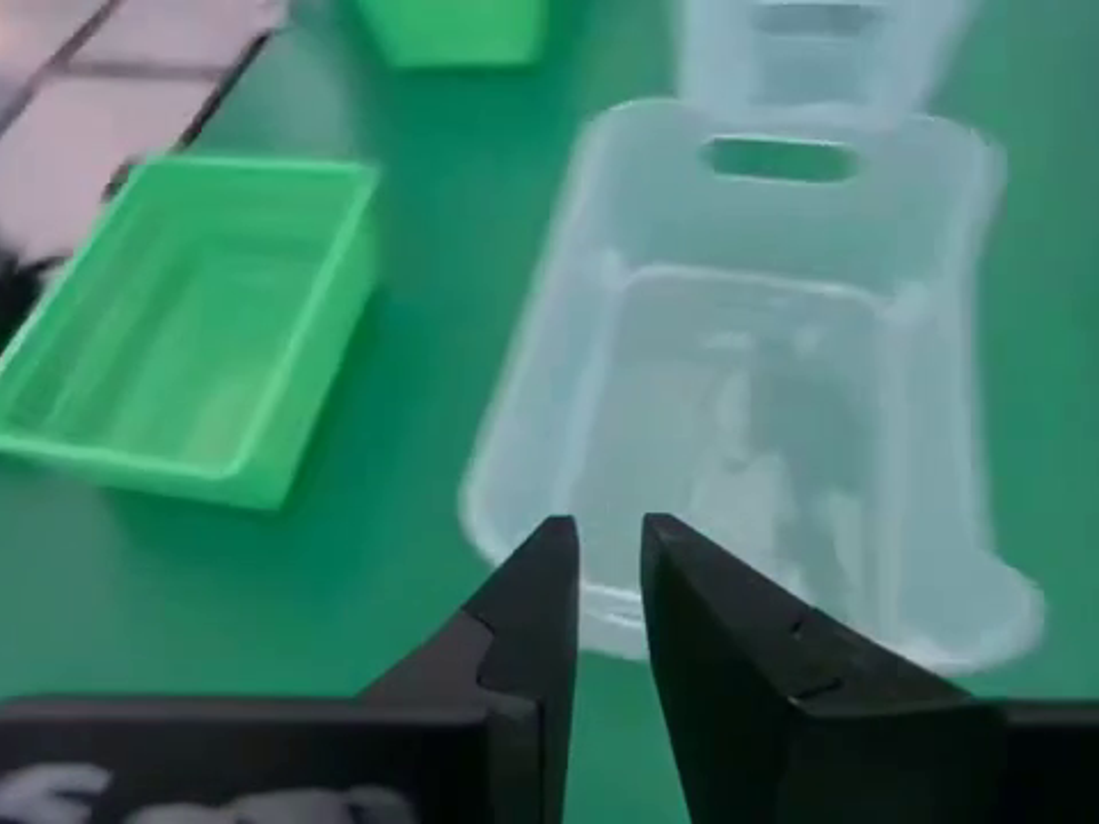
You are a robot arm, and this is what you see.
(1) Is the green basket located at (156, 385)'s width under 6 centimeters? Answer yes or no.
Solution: No.
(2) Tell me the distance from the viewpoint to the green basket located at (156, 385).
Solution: 33.3 centimeters or so.
